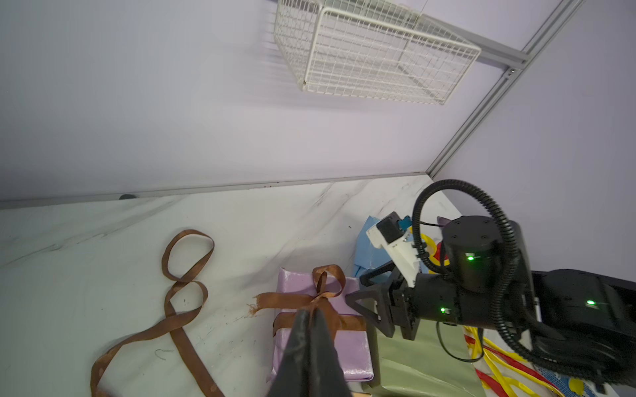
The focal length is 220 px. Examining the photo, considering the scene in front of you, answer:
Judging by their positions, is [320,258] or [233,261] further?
[320,258]

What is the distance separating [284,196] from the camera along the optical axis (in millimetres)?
573

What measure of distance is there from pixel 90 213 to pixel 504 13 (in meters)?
0.937

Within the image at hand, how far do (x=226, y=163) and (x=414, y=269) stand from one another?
1.433ft

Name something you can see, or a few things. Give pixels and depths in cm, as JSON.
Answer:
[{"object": "brown ribbon", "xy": [322, 295], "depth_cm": 33.8}]

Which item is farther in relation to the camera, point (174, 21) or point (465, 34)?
point (465, 34)

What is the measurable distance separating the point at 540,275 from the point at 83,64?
63.4 centimetres

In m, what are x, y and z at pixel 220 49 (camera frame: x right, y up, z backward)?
(-0.147, 0.218, -0.356)

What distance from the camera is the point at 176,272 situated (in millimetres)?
390

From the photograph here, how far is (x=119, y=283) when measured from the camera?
1.170 feet

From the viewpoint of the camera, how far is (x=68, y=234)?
0.378 meters

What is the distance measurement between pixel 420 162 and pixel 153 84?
0.820m

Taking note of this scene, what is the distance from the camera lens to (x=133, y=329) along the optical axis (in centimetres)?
32.6

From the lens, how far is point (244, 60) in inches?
14.93

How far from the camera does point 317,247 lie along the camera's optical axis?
1.652ft

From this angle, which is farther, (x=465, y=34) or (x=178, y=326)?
(x=465, y=34)

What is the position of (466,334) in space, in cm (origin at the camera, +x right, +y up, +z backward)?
(32.2, -27.4, -46.8)

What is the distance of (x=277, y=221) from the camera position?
0.517 metres
